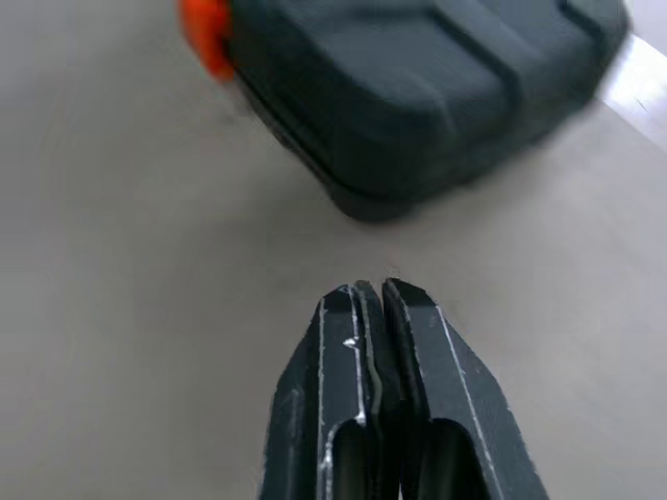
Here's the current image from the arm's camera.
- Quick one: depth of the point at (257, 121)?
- around 8.1 inches
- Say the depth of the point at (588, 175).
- around 7.8 inches
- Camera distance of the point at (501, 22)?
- around 6.3 inches
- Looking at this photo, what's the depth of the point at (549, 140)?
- around 8.1 inches
